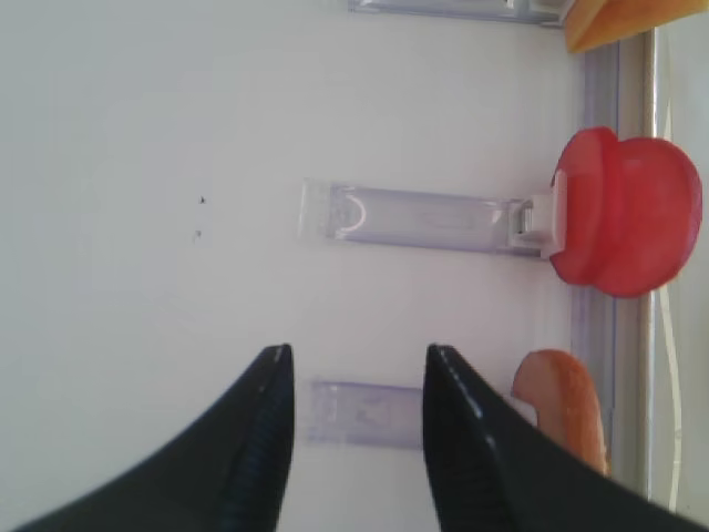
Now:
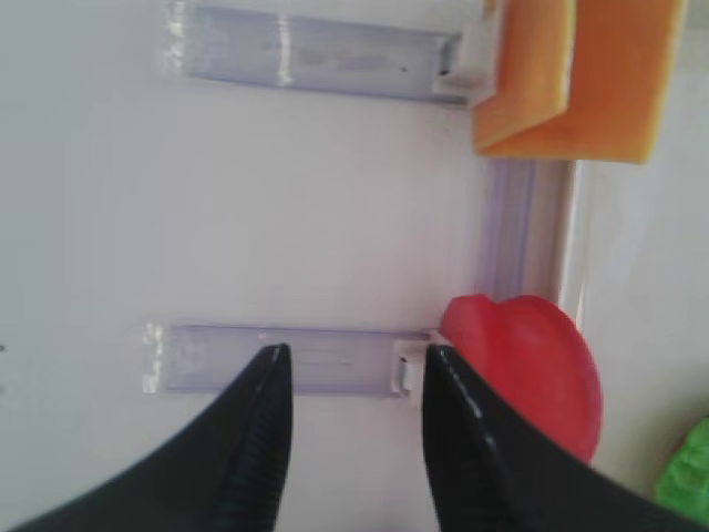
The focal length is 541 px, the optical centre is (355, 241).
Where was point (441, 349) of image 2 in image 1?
on the gripper
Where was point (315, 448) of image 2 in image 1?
[441, 295]
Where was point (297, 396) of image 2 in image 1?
[425, 250]
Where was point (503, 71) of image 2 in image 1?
out of view
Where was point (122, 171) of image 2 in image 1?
[295, 75]
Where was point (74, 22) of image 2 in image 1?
out of view
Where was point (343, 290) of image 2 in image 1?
[463, 166]
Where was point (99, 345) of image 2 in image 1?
[273, 202]
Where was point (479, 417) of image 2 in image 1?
on the gripper
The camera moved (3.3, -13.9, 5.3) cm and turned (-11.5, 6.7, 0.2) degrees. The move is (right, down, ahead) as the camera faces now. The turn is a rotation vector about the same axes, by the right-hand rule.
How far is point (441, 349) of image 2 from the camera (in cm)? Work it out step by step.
In image 1: it moves with the camera, so can't triangulate
Depth ≈ 11.3 cm
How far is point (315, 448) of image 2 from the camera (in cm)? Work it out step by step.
In image 1: (441, 295)
Lens distortion: small
Corrected for the turn = (441, 295) rotated by (11.5, -6.7, -0.2) degrees = (377, 186)
Shift in y = 186 - 448 = -262 px
Pixels from centre = 186 - 241 = -55 px
Depth = (focal length × move down - pixels from centre × move ahead) / shift = (541 × (-13.9) - (-55) × 5.3) / (-262) = (-7519.9 - (-291.5)) / (-262) = -7228.4 / (-262) = 27.6 cm
